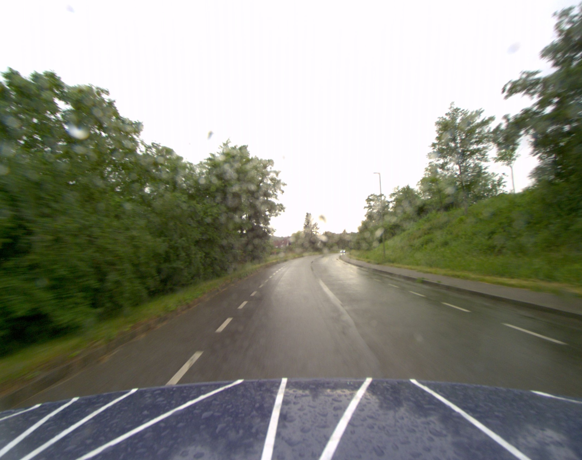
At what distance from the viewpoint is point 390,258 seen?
2190 centimetres

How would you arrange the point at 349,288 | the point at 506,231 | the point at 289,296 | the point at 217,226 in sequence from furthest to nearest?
the point at 506,231 > the point at 217,226 > the point at 349,288 > the point at 289,296

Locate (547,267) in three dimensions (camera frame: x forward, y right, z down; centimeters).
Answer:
(908, 915, 136)

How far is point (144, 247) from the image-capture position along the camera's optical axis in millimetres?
6808

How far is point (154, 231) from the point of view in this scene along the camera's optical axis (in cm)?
858

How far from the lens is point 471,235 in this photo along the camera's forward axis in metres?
15.3

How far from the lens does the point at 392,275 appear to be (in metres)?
14.4

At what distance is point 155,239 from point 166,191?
292 centimetres

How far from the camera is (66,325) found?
3.62 m

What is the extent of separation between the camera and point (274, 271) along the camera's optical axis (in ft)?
64.5

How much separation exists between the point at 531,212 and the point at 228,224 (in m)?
16.0

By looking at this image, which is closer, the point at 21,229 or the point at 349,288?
the point at 21,229

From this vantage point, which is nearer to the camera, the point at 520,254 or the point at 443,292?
the point at 443,292

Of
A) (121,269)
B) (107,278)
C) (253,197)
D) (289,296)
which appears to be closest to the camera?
(107,278)

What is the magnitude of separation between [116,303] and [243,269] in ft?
40.9

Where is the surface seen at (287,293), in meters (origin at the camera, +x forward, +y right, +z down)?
(9.47, -0.16, 2.47)

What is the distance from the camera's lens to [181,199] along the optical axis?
34.5 ft

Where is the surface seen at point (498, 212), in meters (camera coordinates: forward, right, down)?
(17.76, 14.24, -1.14)

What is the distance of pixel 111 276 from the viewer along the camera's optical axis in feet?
15.3

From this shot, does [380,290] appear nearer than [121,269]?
No

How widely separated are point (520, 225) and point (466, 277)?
6.26 metres

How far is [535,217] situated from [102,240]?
743 inches

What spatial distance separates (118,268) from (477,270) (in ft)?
44.7
